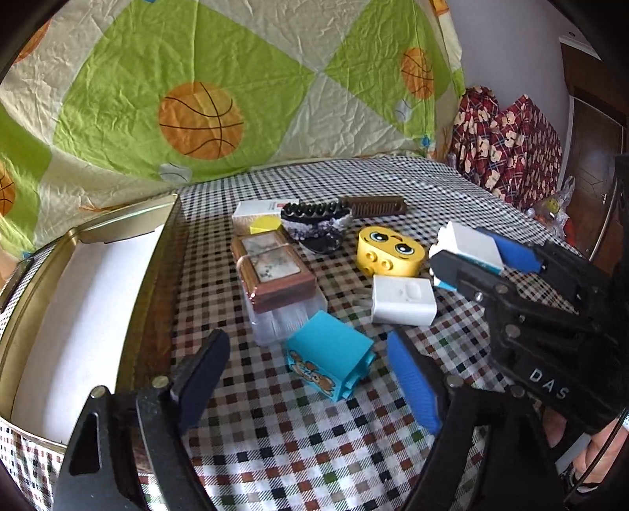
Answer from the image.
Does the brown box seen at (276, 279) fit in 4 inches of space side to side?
Yes.
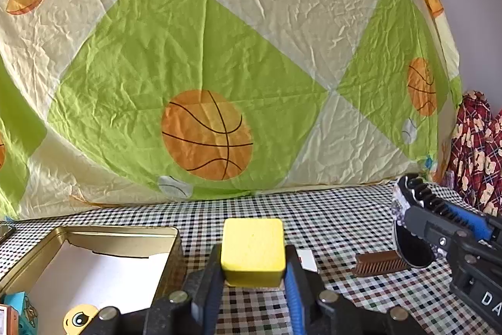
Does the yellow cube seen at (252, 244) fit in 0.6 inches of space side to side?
No.
